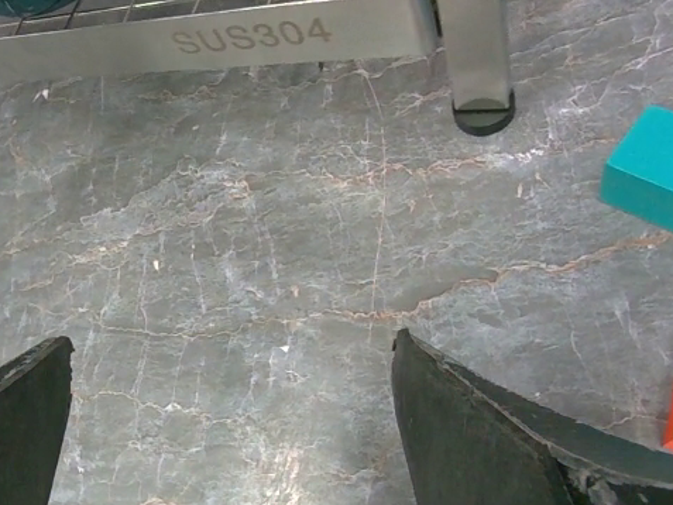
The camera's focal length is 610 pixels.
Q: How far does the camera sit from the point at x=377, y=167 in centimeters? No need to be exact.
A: 26 centimetres.
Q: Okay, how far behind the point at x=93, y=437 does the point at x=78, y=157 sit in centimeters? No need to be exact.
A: 7 centimetres.
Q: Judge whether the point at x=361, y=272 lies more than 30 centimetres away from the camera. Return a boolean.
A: False
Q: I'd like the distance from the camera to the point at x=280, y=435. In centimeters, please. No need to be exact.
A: 23 centimetres.
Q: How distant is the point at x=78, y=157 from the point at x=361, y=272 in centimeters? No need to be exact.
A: 18 centimetres.
